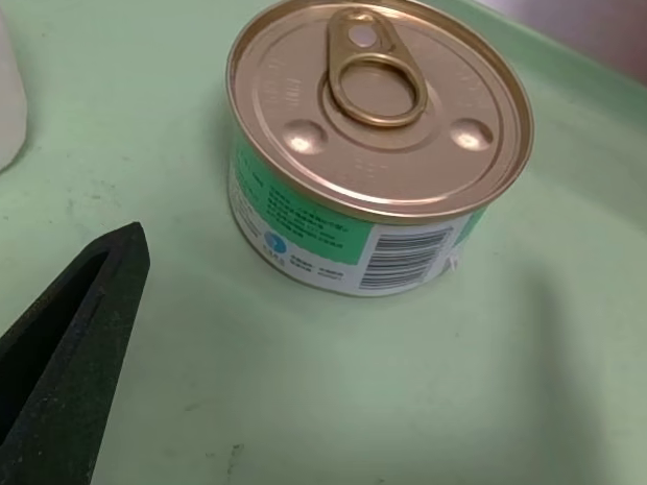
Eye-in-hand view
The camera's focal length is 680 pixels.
Q: Can you measure the surface at (477,317) to the surface at (215,403) (inches)?
A: 2.5 in
Q: How far back from the lens is the surface at (549,194) (inches)?
A: 7.3 in
Q: what is distance of the surface at (190,339) to the camera
Answer in inches.
A: 5.7 in
Q: Say the depth of the surface at (26,236). Answer in inches.
A: 6.0 in
Q: Let me know whether the surface at (334,14) is farther from the camera than 3 in. Return a boolean.
A: true
Q: depth from camera for the surface at (349,277)
Answer in inches.
A: 5.8 in
